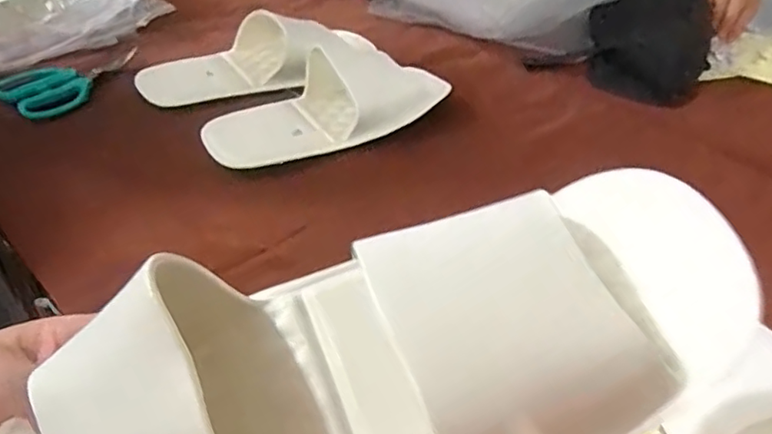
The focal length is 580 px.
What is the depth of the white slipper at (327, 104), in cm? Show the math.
Edges: (212, 157), (445, 80)
Actual size across the view ≈ 24.9 cm
Size in the image = √((445 - 212)² + (157 - 80)²) = 245 px
Depth = focal length · actual size / size in the image = 580 · 24.9 / 245 = 58.9 cm
